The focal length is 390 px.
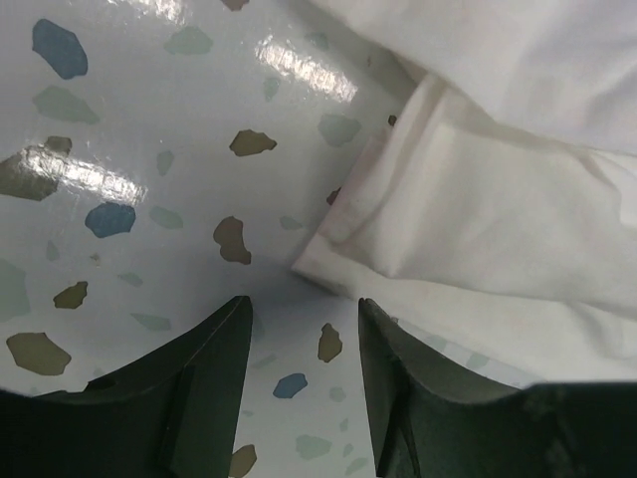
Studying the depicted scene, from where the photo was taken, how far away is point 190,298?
0.14m

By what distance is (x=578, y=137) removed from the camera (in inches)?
4.22

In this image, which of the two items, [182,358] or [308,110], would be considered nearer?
[182,358]

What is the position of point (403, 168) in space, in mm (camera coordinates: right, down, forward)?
(28, -26, 139)

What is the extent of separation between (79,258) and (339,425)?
13.5 centimetres

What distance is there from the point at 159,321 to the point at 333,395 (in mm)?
85

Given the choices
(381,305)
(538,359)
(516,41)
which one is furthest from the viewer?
(538,359)

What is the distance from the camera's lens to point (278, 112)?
0.13m

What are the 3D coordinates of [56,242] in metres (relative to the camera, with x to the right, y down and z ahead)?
(-0.089, 0.000, 0.127)

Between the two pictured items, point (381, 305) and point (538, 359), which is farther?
point (538, 359)

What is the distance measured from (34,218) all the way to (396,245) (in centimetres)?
12.3

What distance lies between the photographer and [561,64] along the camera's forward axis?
0.11 meters

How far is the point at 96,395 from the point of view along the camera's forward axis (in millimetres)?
61

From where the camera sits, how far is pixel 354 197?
146mm

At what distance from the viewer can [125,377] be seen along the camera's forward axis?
0.247ft

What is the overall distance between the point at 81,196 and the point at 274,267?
0.226 feet

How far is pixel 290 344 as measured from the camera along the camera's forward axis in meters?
0.16
